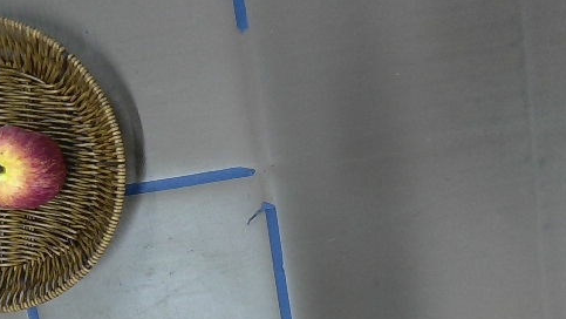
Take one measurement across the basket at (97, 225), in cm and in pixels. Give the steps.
Actual size ≈ 24.7 cm
Edges: (1, 18), (1, 311)
Size in pixels = 311 - 18 = 293 px
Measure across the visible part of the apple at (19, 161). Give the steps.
Actual size ≈ 6.6 cm
Edges: (19, 128), (19, 209)
Size in pixels = 209 - 128 = 81 px
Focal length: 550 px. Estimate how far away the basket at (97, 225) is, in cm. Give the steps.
Depth = focal length · actual size / size in pixels = 550 · 24.7 / 293 = 46.4 cm
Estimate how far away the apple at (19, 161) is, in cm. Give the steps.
Depth = focal length · actual size / size in pixels = 550 · 6.6 / 81 = 44.8 cm
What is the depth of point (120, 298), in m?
0.51
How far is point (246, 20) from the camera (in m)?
0.47
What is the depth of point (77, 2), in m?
0.47
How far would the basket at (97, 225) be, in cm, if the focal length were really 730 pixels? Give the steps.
Depth = focal length · actual size / size in pixels = 730 · 24.7 / 293 = 61.5 cm
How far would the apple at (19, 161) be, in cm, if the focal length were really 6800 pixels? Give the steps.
Depth = focal length · actual size / size in pixels = 6800 · 6.6 / 81 = 554.1 cm
